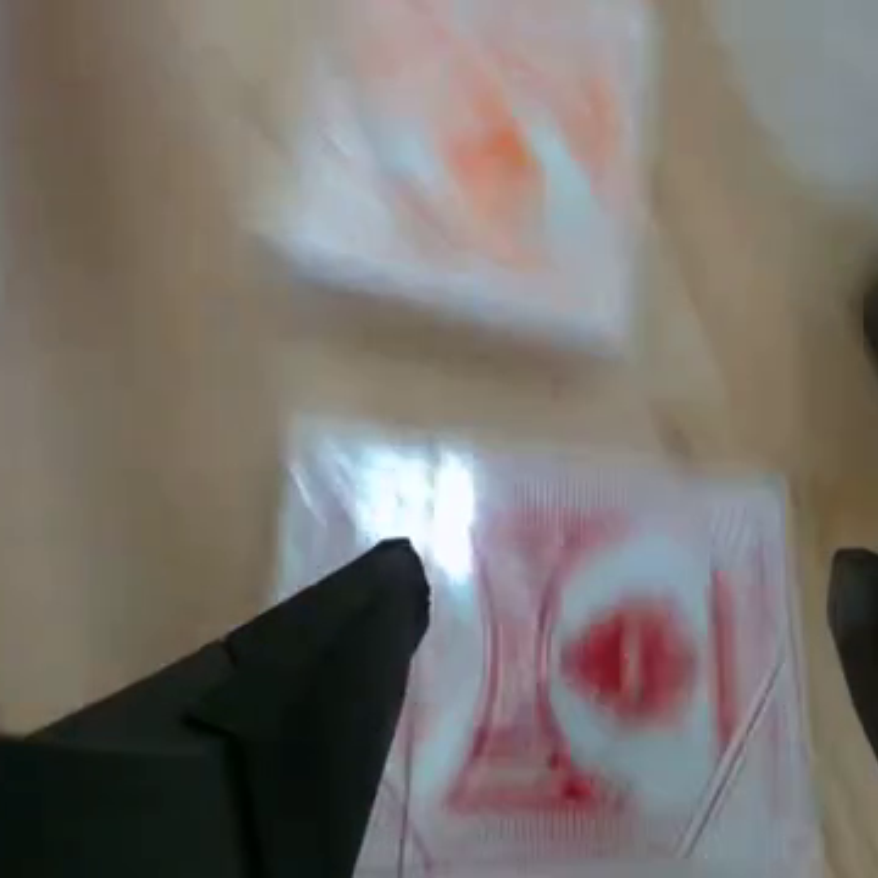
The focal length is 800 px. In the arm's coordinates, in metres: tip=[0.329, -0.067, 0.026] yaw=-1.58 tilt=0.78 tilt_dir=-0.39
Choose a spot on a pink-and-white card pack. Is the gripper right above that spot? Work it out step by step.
Pink-and-white card pack: pixel (603, 754)
Where the gripper would land: (535, 614)
Error right in the image ≈ 0.014 m
Error up in the image ≈ -0.024 m
Image right, in the arm's axes = (cos(yaw), sin(yaw)) = (cos(-1.58), sin(-1.58)) = (-0.009, -1.000)
Image up, in the arm's axes = (-sin(yaw), cos(yaw)) = (1.000, -0.009)
Move = error right × image right + error up × image up = 0.014 × (-0.009, -1.000) + (-0.024) × (1.000, -0.009) = (-0.024, -0.014) m
Target = tip + move = (0.329, -0.067) + (-0.024, -0.014) = (0.305, -0.081) m
Length of the move = √((-0.024)² + (-0.014)²) = 0.028 m
Lined up (within 0.02 m)? 0.028 ≥ 0.02, so no
